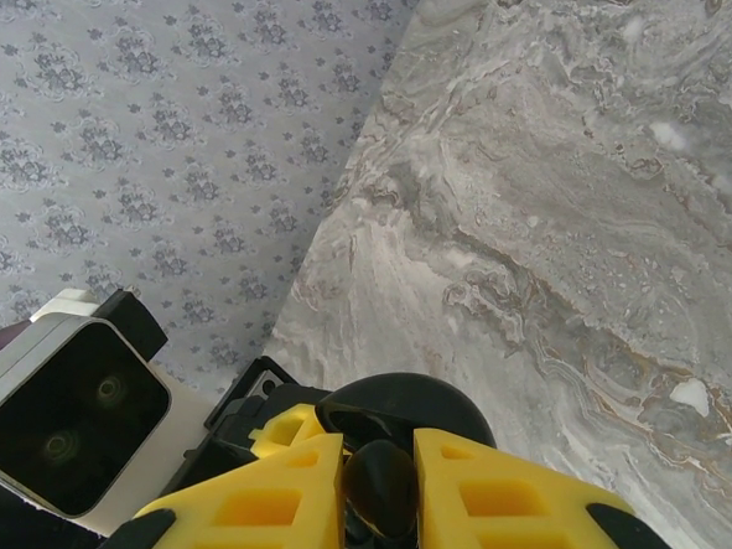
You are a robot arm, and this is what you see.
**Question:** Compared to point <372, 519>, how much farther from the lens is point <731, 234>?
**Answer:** ~20.2 centimeters

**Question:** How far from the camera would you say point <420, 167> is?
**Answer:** ~55.4 centimeters

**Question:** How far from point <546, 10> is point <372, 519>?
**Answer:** ~52.0 centimeters

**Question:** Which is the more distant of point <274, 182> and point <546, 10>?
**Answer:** point <274, 182>

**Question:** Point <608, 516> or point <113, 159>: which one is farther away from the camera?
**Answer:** point <113, 159>

